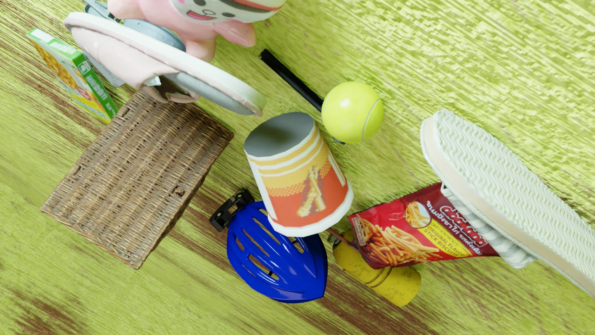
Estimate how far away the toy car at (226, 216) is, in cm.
82.1
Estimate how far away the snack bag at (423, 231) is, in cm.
59.6
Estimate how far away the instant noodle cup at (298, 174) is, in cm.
56.1
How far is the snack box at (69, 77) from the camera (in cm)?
75.7
